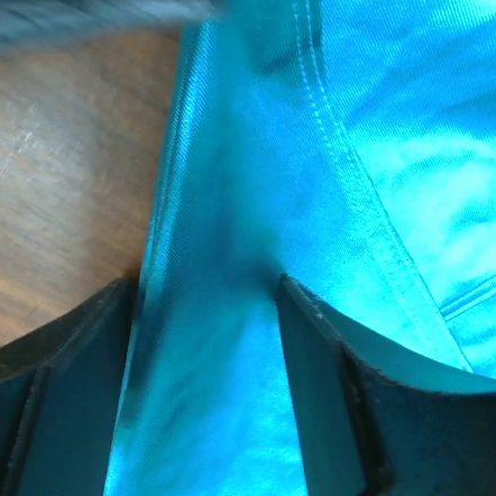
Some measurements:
Which side of the fingers is the cloth near [361, 145] on, and how far over, in centimetres? No need to be exact.
=> Right: 5 cm.
Give me the range from the camera to the cloth near [361, 145]. (Unit: centimetres) No need to be exact.
=> 14 cm.
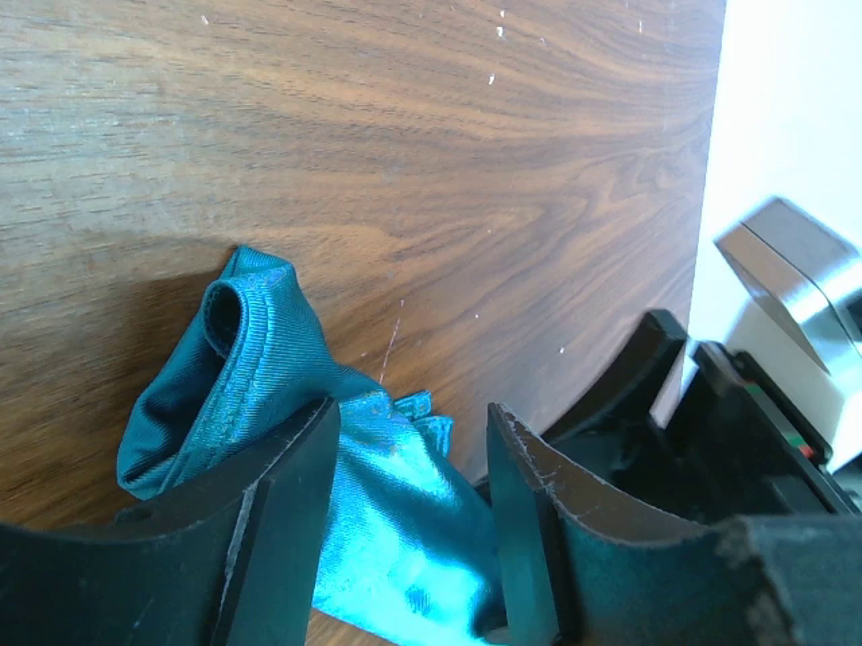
Give me the range from the camera to the cloth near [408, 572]. (Unit: centimetres) No need to be exact.
=> 17 cm.
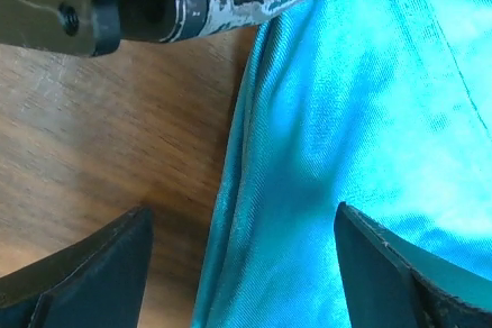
Give me the range from the camera to the cloth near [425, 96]. (Unit: centimetres) No need to be exact.
=> 15 cm.
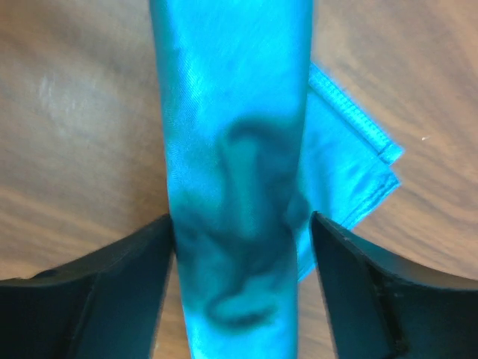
Give me the range from the camera to the cloth near [252, 162]. (Unit: centimetres) No need to be exact.
=> 12 cm.
